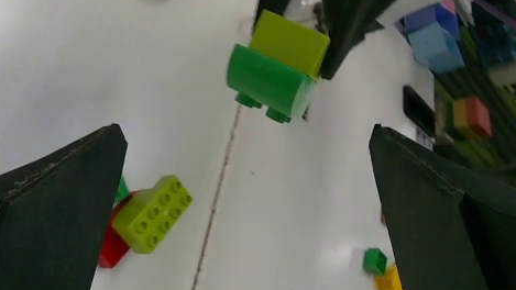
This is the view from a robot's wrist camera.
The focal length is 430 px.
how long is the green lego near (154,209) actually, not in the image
about 67 mm
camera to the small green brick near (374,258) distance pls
about 663 mm
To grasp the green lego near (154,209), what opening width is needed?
about 44 mm
